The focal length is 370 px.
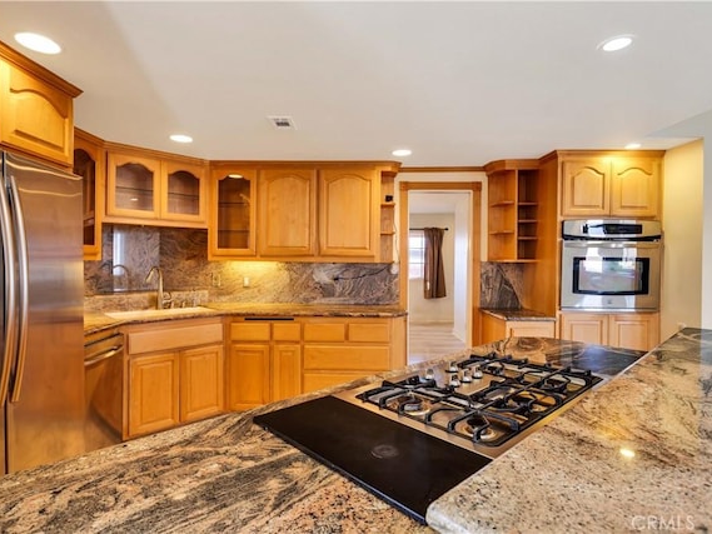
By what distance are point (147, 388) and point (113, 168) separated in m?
1.81

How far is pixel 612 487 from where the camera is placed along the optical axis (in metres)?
0.53

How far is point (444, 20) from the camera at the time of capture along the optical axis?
1.46m

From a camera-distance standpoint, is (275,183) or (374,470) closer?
(374,470)

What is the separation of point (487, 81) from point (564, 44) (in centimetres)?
39

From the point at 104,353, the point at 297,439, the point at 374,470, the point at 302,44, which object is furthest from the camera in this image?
the point at 104,353

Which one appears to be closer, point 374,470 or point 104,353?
point 374,470

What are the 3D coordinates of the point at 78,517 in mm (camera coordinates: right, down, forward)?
(-452, 407, 590)

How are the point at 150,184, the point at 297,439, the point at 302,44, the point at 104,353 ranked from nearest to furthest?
1. the point at 297,439
2. the point at 302,44
3. the point at 104,353
4. the point at 150,184

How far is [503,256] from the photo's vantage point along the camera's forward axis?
12.6 feet

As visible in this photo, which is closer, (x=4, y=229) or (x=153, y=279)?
(x=4, y=229)

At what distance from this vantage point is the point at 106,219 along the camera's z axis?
2.95 m

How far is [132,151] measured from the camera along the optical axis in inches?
122

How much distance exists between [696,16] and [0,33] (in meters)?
2.78

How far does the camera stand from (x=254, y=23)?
1.46m

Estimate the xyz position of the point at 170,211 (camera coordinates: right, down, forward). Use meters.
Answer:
(-1.69, -0.50, 3.34)

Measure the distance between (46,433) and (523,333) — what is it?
3.28 m

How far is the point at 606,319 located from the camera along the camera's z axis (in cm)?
328

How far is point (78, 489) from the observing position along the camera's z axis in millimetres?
666

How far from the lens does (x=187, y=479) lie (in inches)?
27.6

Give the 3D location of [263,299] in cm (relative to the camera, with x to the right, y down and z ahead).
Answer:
(-98, 34, 388)

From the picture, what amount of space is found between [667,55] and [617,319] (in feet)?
7.37

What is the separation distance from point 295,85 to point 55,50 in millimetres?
1085
